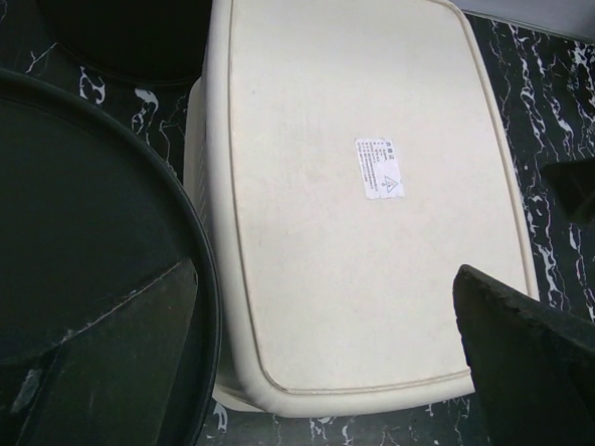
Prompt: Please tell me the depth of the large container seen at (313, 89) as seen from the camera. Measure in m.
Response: Looks like 0.321 metres.

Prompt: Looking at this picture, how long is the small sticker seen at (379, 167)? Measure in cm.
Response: Maybe 4.7 centimetres.

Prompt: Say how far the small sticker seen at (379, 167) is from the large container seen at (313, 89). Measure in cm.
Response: Just about 7.5 centimetres.

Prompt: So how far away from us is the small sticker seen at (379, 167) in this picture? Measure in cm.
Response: The camera is 31.9 centimetres from the small sticker seen at (379, 167).

